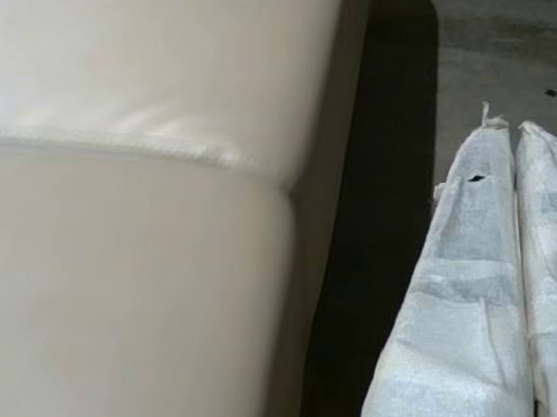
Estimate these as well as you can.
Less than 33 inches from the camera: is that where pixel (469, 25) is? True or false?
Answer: False.
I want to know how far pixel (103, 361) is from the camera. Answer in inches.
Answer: 14.2 inches.
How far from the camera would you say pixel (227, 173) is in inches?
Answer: 18.0 inches.
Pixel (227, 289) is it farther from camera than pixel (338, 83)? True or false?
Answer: False.
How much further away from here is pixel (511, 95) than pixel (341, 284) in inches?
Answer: 8.9 inches.
